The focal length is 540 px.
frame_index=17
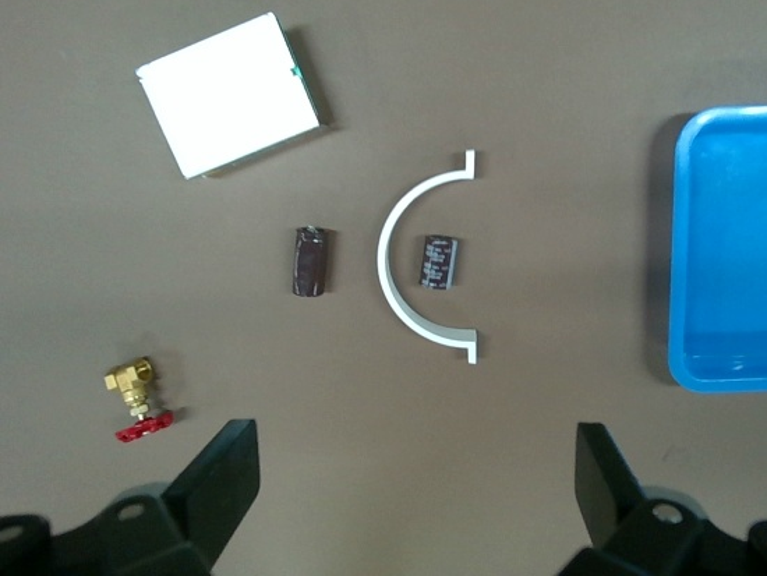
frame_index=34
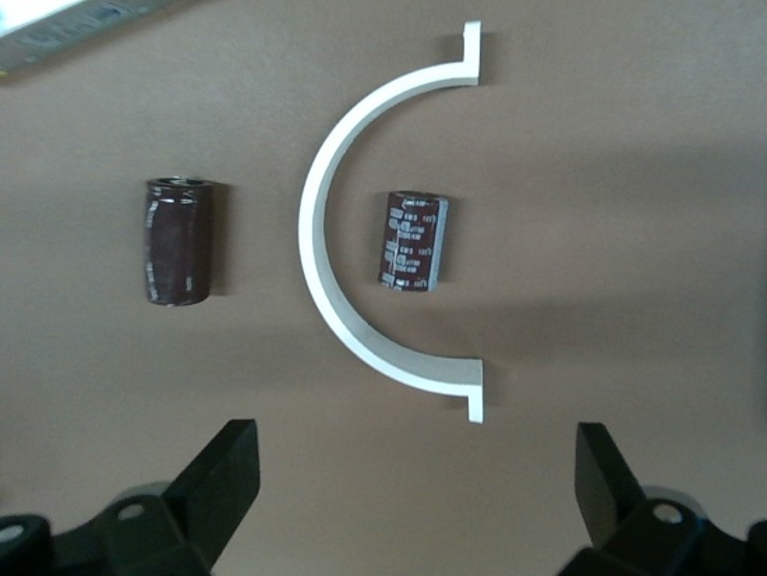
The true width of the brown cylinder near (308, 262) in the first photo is 1.2 in.
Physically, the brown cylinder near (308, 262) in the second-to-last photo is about 2.5 in in length.
